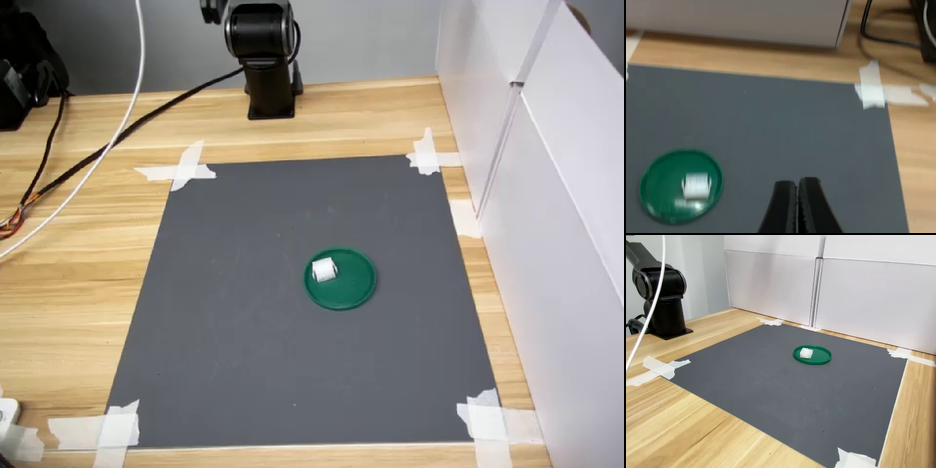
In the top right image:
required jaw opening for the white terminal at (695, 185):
0.031 metres.
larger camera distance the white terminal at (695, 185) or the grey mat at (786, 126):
The grey mat.
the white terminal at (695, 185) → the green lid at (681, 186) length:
0.016 metres.
